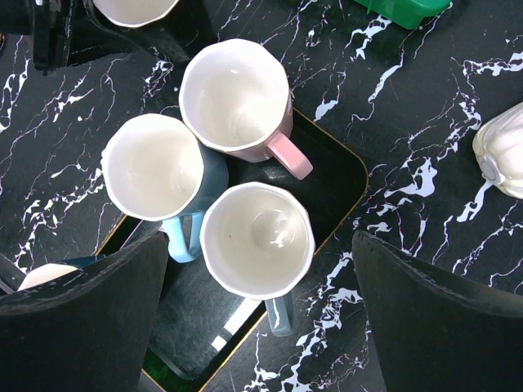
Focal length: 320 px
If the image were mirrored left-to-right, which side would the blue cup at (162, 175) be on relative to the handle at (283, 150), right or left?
right
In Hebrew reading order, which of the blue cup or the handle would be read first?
the handle
